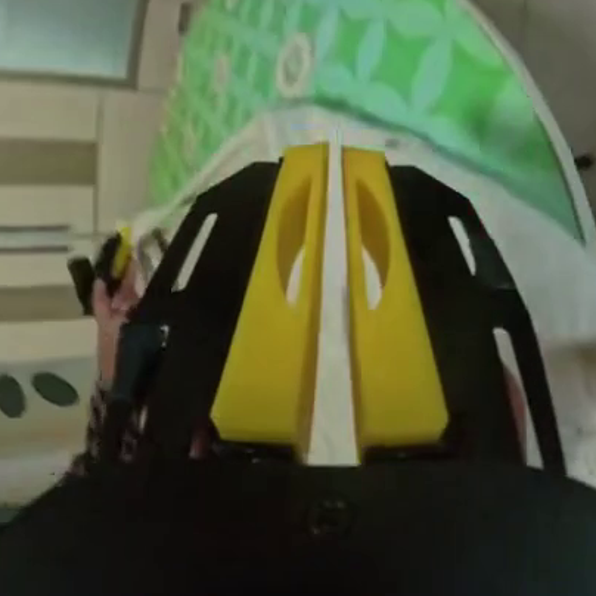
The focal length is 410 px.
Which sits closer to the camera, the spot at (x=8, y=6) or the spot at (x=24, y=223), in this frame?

The spot at (x=8, y=6)

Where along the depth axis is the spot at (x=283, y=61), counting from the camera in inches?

18.7in

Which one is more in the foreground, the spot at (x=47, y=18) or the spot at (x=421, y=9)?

The spot at (x=421, y=9)

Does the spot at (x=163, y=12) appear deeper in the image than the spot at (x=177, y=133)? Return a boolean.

True

